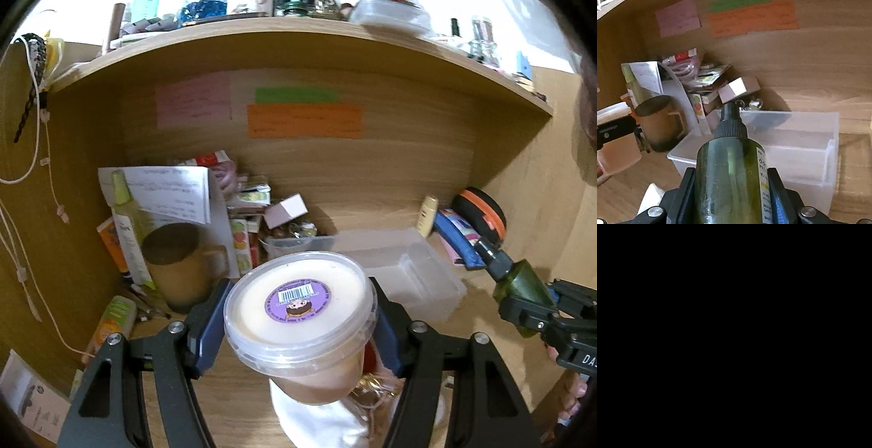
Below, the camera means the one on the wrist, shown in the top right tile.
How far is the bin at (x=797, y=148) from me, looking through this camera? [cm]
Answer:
37.2 cm
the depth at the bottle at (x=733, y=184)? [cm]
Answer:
8.5 cm
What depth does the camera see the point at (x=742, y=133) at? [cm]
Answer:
11.5 cm
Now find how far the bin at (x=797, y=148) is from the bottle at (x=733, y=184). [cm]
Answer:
31.5 cm
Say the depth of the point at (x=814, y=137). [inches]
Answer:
13.8 in
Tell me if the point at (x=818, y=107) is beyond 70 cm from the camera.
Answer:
no
